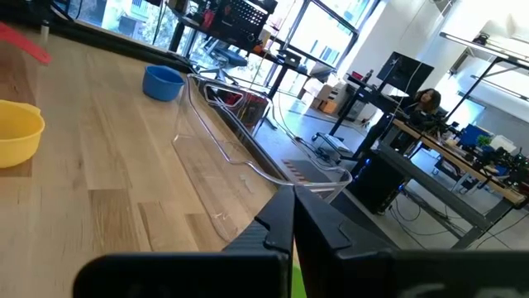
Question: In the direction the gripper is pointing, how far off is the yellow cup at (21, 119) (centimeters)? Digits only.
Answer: 16.9

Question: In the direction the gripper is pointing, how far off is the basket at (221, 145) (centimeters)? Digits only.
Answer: 37.6

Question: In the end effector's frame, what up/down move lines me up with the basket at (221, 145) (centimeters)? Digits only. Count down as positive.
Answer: 11.2

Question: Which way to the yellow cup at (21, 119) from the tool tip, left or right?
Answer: left

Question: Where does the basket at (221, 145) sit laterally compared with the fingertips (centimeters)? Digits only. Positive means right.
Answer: -10.2

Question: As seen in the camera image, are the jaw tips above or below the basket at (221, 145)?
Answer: below

